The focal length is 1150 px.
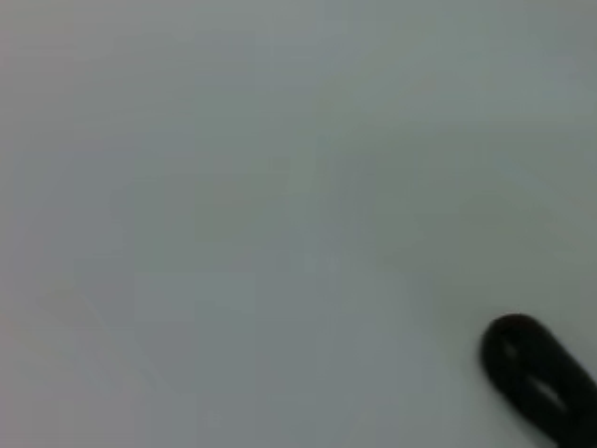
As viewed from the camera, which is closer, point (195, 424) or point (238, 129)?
point (195, 424)

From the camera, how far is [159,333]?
0.897 feet

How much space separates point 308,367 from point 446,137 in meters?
0.079

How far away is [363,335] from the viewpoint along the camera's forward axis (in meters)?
0.270

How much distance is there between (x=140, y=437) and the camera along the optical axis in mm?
257

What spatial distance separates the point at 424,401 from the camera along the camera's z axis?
0.848ft

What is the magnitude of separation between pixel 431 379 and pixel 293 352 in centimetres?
3.3

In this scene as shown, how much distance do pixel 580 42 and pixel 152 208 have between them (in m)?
0.131

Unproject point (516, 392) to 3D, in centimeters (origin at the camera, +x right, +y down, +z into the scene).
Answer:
(4.9, 3.8, 25.7)

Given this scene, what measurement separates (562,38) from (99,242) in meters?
0.143

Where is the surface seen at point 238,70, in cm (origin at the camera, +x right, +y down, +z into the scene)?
(-1.7, -4.3, 32.5)

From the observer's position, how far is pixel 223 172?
30.3 cm

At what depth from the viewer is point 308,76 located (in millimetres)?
323

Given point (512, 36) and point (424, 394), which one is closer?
point (424, 394)

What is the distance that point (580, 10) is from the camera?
33.4cm

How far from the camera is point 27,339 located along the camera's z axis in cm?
27.4

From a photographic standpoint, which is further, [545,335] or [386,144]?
[386,144]

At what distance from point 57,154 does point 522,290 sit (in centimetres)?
12.7

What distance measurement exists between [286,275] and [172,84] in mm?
73

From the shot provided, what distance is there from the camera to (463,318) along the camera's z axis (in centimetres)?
27.2

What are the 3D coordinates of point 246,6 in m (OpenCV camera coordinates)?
(-0.015, -0.064, 0.341)
